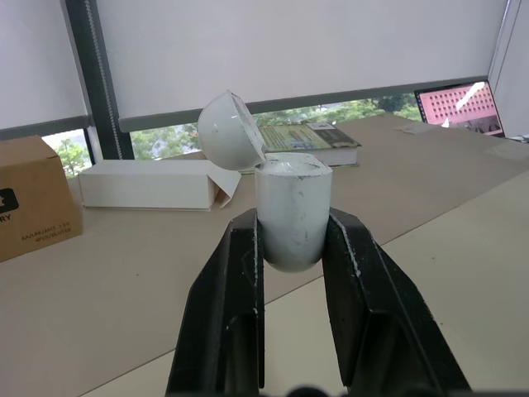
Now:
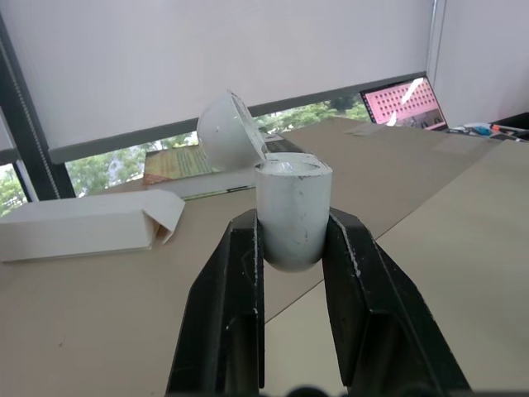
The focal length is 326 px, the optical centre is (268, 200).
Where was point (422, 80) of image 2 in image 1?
[483, 85]
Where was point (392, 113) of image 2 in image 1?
[445, 116]
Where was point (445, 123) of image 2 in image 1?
[501, 131]
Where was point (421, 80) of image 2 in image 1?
[482, 85]
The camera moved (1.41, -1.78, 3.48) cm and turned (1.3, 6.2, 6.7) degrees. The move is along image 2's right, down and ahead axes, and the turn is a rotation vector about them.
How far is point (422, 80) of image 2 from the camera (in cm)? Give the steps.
In image 1: (483, 85)
Lens distortion: small
Corrected for the turn = (483, 85) rotated by (-1.3, -6.2, -6.7) degrees = (421, 79)
Disparity in x = 421 − 422 = -1 px, too small to triangulate
Depth ≈ 101.4 cm
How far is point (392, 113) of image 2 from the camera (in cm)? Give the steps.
In image 1: (445, 116)
Lens distortion: small
Corrected for the turn = (445, 116) rotated by (-1.3, -6.2, -6.7) degrees = (391, 111)
Disparity in y = 111 − 113 = -2 px, too small to triangulate
Depth ≈ 90.2 cm
